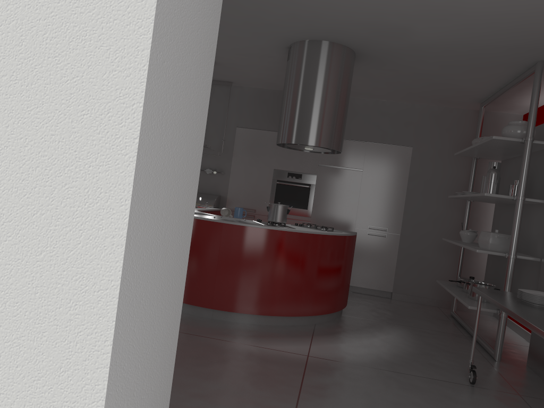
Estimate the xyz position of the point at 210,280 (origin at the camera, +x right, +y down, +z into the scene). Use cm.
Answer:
(-54, 68, 415)

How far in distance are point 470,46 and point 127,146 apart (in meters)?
3.92

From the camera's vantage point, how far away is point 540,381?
144 inches

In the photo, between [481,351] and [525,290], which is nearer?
[525,290]

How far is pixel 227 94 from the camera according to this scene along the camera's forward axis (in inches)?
259

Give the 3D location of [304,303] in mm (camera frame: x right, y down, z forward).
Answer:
(299, 908, 4317)

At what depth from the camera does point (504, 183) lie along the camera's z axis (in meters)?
5.44

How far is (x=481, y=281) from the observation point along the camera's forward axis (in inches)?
207

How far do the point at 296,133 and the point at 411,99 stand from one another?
241cm

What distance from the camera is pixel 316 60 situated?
425 cm

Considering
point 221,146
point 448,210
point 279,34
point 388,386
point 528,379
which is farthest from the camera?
point 221,146

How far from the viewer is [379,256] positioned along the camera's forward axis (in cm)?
628

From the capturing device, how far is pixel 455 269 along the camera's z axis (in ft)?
20.1

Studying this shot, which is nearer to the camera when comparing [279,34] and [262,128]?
[279,34]

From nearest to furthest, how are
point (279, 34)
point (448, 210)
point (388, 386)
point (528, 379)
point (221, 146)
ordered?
point (388, 386)
point (528, 379)
point (279, 34)
point (448, 210)
point (221, 146)

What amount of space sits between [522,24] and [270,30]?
198cm

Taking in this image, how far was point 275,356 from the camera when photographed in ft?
11.3

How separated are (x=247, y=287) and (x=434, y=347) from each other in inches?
69.6

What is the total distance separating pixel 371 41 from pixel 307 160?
97.8 inches

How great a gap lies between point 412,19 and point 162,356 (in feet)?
11.0

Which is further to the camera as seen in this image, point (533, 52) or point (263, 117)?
point (263, 117)

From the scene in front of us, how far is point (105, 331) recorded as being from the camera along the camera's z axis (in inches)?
26.5

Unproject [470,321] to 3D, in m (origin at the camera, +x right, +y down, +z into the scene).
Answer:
(2.34, 1.38, 5.55)
